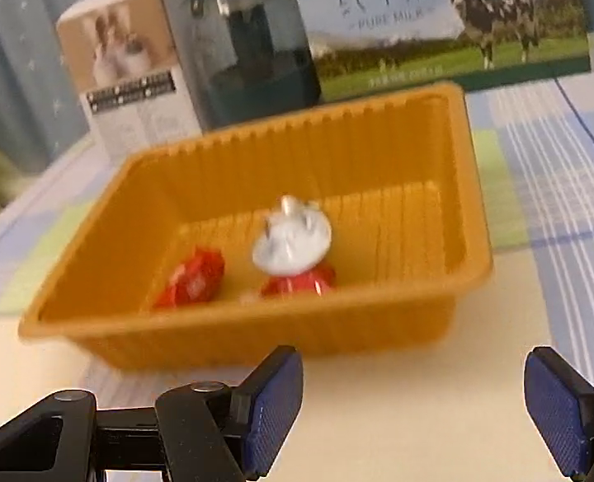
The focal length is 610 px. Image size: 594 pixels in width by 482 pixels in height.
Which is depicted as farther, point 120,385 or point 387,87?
point 387,87

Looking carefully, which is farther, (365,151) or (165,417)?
(365,151)

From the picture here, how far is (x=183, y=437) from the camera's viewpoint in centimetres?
8.4

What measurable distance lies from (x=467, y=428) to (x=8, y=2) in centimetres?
132.7

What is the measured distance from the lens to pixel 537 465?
0.241m

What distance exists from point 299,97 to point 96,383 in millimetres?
367

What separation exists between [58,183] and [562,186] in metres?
0.571

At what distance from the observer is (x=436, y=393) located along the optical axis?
295 mm

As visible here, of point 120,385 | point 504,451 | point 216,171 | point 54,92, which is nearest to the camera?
point 504,451

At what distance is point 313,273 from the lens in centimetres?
36.1

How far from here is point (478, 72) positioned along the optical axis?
573 mm

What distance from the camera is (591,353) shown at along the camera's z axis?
27.9 cm

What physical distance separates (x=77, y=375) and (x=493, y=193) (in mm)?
318

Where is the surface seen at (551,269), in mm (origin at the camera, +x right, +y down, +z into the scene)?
(148, 18, 340)

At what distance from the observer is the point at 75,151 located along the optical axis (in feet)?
2.610

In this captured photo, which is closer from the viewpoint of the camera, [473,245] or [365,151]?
[473,245]

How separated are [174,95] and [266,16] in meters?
0.134

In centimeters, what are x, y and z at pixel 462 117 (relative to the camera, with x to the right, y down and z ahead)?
(10.5, -7.9, 37.9)

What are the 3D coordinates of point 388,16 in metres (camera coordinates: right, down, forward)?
(0.083, -0.215, 0.561)

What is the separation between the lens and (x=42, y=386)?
0.397m

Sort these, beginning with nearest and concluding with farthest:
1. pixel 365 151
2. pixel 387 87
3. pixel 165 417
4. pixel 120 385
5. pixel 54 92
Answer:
pixel 165 417, pixel 120 385, pixel 365 151, pixel 387 87, pixel 54 92

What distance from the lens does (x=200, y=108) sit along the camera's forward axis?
0.663 m

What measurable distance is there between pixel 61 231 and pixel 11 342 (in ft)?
0.535
